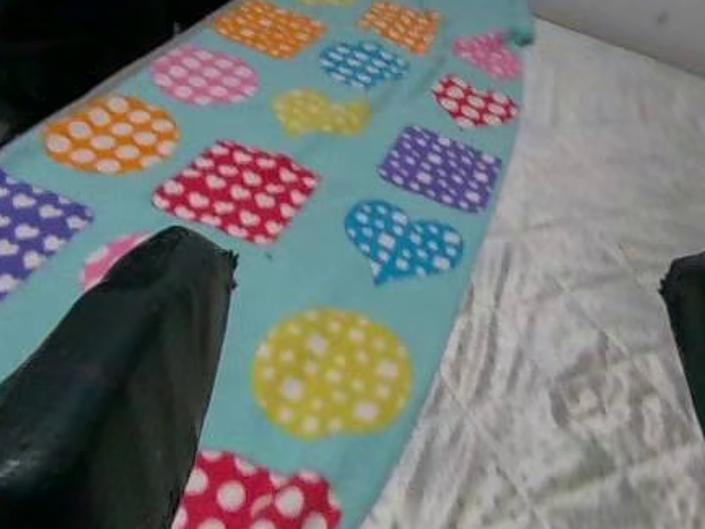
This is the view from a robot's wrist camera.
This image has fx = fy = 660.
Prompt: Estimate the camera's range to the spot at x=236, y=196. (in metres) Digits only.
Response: 0.689

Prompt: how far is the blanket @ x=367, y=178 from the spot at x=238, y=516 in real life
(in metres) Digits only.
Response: 0.405

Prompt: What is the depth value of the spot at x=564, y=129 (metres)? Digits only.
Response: 0.929

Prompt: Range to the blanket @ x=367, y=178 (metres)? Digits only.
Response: 0.750

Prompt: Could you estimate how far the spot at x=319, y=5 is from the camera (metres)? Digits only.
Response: 1.030

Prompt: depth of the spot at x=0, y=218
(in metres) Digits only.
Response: 0.612

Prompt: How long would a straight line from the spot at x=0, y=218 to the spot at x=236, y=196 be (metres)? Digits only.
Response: 0.211

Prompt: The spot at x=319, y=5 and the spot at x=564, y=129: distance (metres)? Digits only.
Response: 0.426

